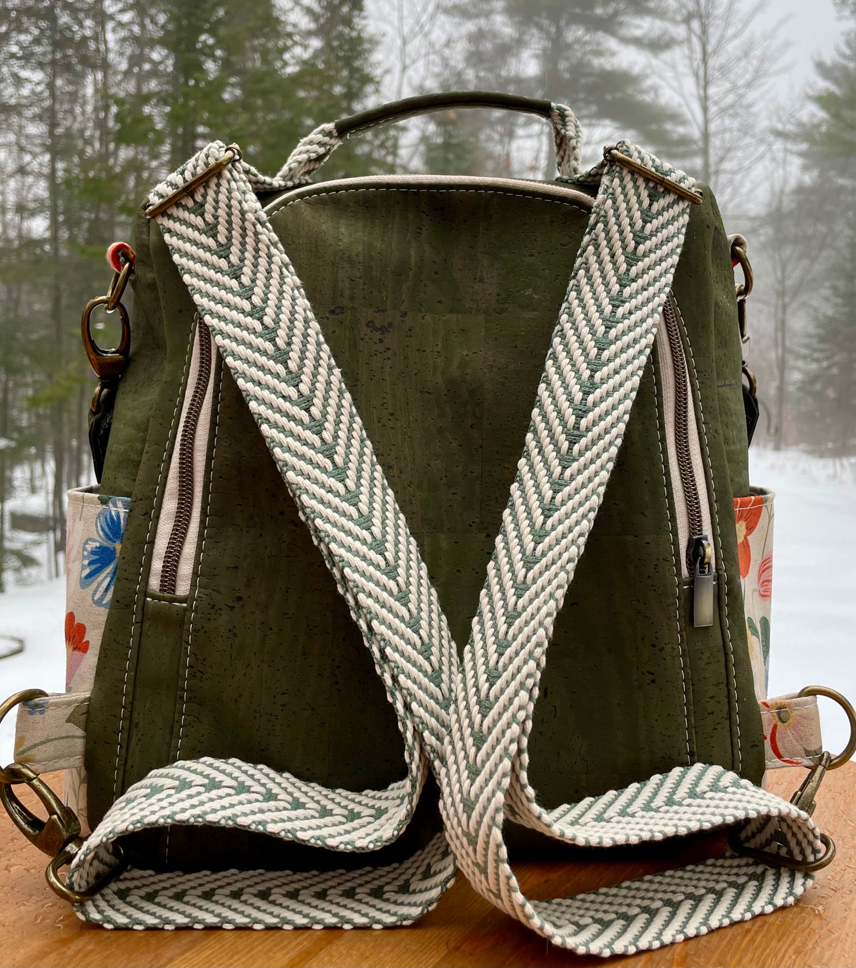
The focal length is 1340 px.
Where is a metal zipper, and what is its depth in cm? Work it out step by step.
Location: (686, 468)
Edges: (668, 299), (706, 624)
Size in the image = sqrt((706 - 668)^2 + (624 - 299)^2) = 327 px
Real size: about 14.2 cm
Distance = focal length * real size / size in the image = 1340 * 14.2 / 327 = 58.2 cm
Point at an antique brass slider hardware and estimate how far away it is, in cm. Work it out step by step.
Location: (651, 175)
Edges: (603, 150), (702, 201)
Size in the image = sqrt((702 - 603)^2 + (201 - 150)^2) = 111 px
Real size: about 4.8 cm
Distance = focal length * real size / size in the image = 1340 * 4.8 / 111 = 57.9 cm
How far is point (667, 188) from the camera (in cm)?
58.1
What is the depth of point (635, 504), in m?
0.571
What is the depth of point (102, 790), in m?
0.569
